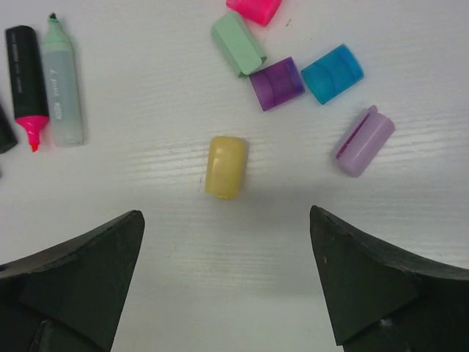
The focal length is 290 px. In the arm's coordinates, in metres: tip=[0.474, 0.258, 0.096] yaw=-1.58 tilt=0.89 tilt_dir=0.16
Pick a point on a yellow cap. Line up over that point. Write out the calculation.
Yellow cap: at (227, 154)
Going straight down, the gripper lands at: (246, 204)
Gap right in the image ~ -0.009 m
Gap up in the image ~ 0.035 m
Image right, in the arm's axes = (cos(yaw), sin(yaw)) = (cos(-1.58), sin(-1.58)) = (-0.009, -1.000)
Image up, in the arm's axes = (-sin(yaw), cos(yaw)) = (1.000, -0.009)
Move = gap right * image right + gap up * image up = -0.009 * (-0.009, -1.000) + 0.035 * (1.000, -0.009) = (0.035, 0.009) m
Target = tip + move = (0.474, 0.258) + (0.035, 0.009) = (0.509, 0.267) m
Length of the move = sqrt(0.035**2 + 0.009**2) = 0.036 m
Lined up to begin with (within 0.02 m)? 0.036 >= 0.02, so no
